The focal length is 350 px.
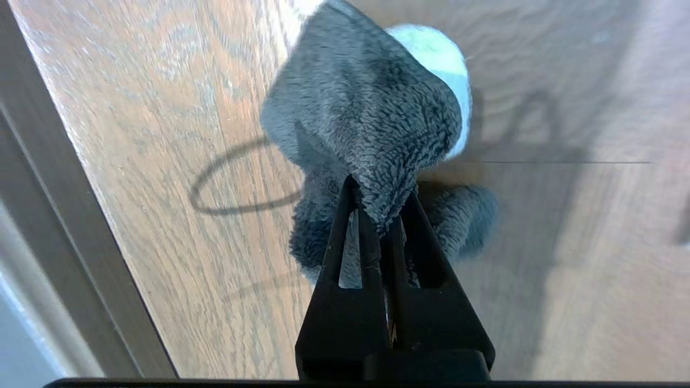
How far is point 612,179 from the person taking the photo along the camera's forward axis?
0.658 feet

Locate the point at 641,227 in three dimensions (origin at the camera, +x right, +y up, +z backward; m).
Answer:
(0.179, -0.016, -0.212)

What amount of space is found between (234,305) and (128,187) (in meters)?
0.13

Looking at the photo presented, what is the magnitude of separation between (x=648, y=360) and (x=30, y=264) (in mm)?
442

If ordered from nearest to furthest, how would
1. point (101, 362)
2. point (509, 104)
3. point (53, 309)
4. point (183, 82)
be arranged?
point (509, 104)
point (183, 82)
point (53, 309)
point (101, 362)

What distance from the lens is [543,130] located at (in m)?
0.19

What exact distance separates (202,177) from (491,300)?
0.745 feet

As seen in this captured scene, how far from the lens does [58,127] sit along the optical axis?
236 millimetres

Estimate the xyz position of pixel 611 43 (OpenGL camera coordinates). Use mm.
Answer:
(127, 76, -168)

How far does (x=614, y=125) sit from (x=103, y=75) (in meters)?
0.30

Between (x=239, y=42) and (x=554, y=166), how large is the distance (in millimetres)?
193

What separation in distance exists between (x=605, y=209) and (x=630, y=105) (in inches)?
2.47

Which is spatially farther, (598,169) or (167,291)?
(167,291)

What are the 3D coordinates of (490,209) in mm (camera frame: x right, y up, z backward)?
(90, -6, -221)

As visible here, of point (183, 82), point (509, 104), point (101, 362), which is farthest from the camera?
point (101, 362)

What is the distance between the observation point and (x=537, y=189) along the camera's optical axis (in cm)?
21.2

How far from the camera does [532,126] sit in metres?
0.19

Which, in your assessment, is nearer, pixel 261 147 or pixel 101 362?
pixel 261 147

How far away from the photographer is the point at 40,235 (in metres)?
0.23

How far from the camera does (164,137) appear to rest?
0.766 ft

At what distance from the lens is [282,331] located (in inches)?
12.47

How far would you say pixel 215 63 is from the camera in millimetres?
204

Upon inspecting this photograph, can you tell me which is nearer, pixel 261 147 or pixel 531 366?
pixel 261 147
